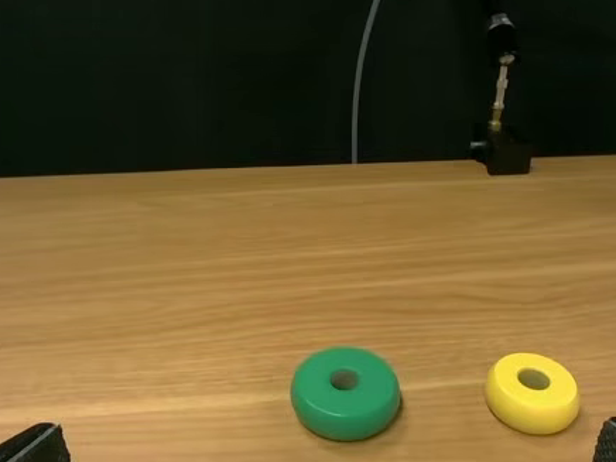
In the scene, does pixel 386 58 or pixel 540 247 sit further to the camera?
pixel 386 58

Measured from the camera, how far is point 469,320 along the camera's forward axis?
1.196ft

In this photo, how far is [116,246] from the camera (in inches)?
18.09

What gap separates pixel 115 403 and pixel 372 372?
142mm

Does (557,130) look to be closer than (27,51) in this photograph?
No

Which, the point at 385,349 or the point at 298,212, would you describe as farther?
the point at 298,212

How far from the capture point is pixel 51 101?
65.0 centimetres

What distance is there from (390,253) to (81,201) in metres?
0.305

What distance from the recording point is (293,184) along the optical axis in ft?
1.876

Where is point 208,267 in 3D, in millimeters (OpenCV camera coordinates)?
(-76, 29, 428)

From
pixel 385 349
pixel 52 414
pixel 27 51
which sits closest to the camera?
pixel 52 414

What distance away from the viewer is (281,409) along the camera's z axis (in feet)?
0.973

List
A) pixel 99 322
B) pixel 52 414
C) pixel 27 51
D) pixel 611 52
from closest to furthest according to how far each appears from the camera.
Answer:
pixel 52 414 < pixel 99 322 < pixel 27 51 < pixel 611 52

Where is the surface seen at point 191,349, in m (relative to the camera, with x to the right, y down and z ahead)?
(-0.072, 0.074, 0.342)

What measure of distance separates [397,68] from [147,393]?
49.7 centimetres

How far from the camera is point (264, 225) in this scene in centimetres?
49.1

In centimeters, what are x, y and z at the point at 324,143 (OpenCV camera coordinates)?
(2.1, -10.9, 69.5)

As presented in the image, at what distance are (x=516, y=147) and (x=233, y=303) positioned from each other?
1.175ft

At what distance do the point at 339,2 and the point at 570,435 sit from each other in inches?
20.17

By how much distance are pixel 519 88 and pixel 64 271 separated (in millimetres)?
568

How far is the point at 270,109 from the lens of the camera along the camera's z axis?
673mm

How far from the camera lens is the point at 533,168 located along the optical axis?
23.75 inches

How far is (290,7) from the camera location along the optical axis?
0.624 meters
